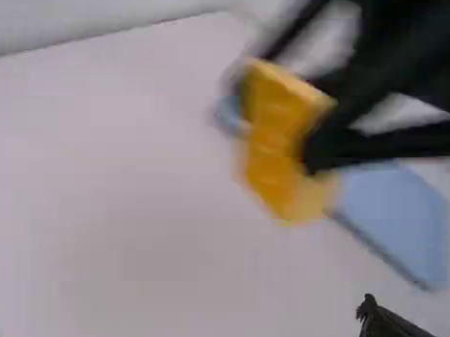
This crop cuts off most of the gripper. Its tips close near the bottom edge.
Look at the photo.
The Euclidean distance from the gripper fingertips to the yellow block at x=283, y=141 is 60 mm.
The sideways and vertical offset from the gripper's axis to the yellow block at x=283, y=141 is 31 mm right and 37 mm up.
